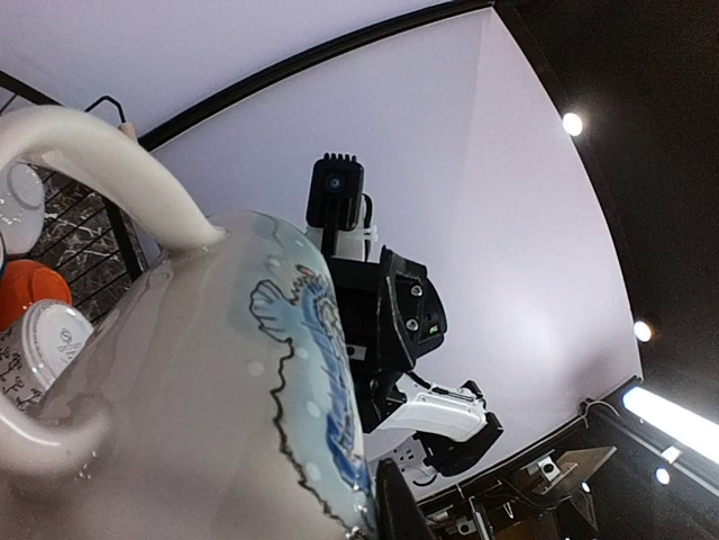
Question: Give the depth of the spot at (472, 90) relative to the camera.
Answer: Around 749 millimetres.

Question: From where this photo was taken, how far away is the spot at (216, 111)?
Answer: Around 744 millimetres.

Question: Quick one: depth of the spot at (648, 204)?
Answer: Around 1951 millimetres.

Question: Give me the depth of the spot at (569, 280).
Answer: Around 768 millimetres.

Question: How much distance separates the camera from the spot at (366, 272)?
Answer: Around 244 millimetres.

